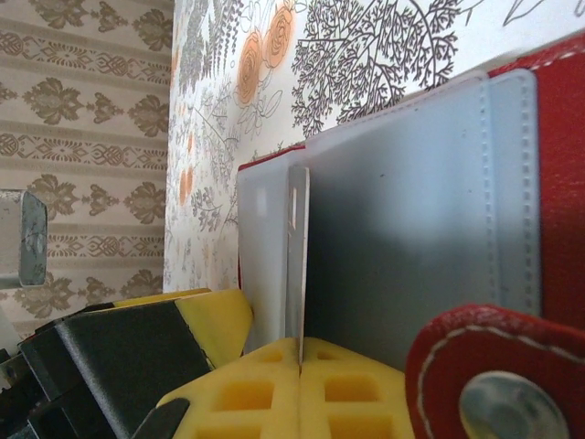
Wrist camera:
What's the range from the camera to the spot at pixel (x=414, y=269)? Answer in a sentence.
The camera sees the spot at pixel (x=414, y=269) at a depth of 0.080 metres.
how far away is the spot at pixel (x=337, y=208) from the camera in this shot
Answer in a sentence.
The camera sees the spot at pixel (x=337, y=208) at a depth of 0.106 metres.
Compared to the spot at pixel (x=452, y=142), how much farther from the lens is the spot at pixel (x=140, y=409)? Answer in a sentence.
The camera's distance to the spot at pixel (x=140, y=409) is greater than its distance to the spot at pixel (x=452, y=142) by 0.039 metres.
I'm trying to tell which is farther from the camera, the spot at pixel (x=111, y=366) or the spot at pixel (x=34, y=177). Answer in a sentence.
Between the spot at pixel (x=111, y=366) and the spot at pixel (x=34, y=177), the greater distance from the camera belongs to the spot at pixel (x=34, y=177).
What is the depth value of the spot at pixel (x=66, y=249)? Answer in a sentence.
The camera's distance to the spot at pixel (x=66, y=249) comes out to 0.526 metres.
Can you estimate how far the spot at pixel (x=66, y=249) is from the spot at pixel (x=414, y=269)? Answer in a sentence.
In the real scene, the spot at pixel (x=414, y=269) and the spot at pixel (x=66, y=249) are separated by 0.579 metres, point to point.
